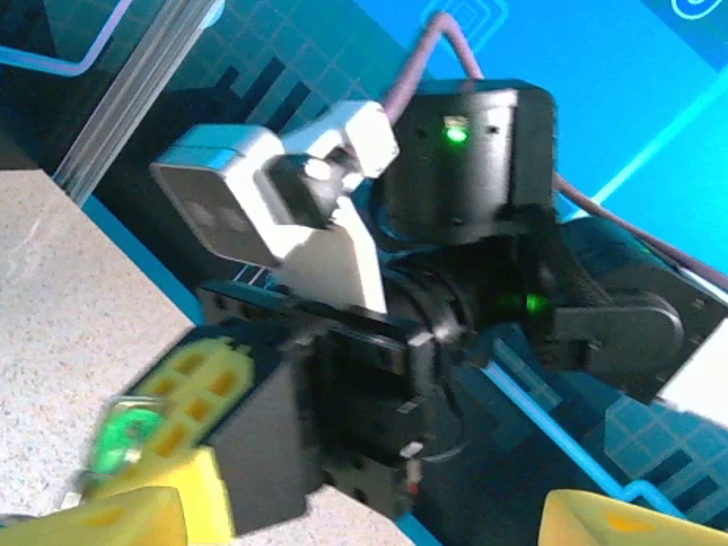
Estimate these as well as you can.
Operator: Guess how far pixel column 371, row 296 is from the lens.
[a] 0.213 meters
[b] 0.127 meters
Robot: [a]
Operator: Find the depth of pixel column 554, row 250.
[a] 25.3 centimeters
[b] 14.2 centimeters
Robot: [a]
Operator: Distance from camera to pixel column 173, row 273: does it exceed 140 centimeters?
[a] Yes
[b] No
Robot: [b]
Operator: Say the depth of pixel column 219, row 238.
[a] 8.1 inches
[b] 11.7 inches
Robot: [a]
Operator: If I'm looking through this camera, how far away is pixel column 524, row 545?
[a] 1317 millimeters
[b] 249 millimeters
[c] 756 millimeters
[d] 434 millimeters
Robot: [c]
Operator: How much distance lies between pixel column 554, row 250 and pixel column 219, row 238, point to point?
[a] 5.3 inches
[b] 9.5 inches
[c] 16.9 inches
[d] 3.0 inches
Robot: [a]
